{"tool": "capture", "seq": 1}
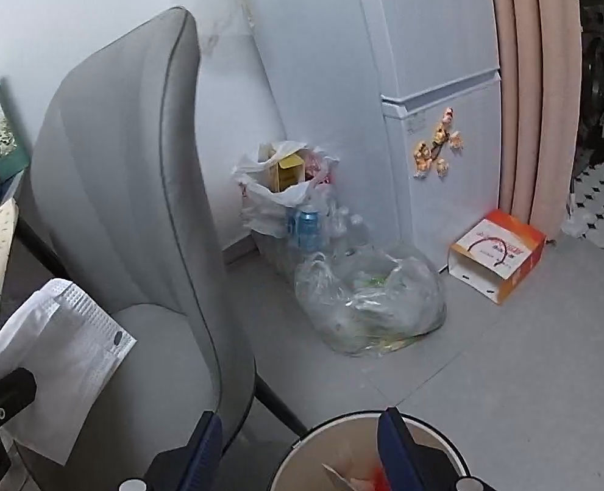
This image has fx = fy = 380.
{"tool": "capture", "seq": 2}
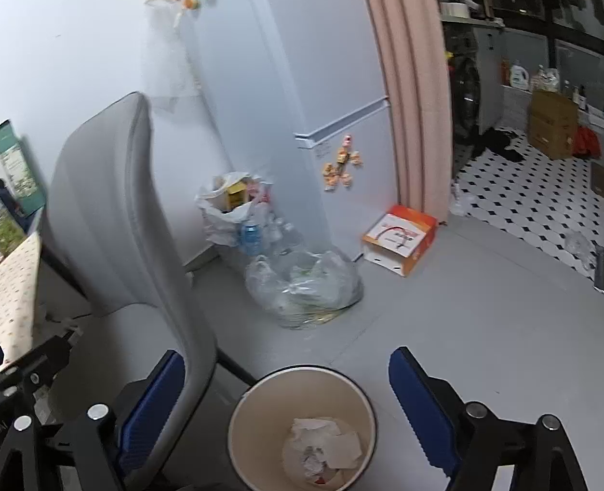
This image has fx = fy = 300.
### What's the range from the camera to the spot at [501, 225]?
115.7 cm

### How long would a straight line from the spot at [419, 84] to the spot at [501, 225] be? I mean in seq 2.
75.7 cm

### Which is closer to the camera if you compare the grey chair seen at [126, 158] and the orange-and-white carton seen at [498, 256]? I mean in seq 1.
the grey chair

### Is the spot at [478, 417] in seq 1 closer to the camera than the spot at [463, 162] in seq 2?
yes

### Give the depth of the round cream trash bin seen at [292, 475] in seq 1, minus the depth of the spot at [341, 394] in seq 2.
-7.8 cm

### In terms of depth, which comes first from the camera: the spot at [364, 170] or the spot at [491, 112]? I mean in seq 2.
the spot at [364, 170]

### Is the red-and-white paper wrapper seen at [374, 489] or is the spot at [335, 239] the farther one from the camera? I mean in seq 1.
the spot at [335, 239]

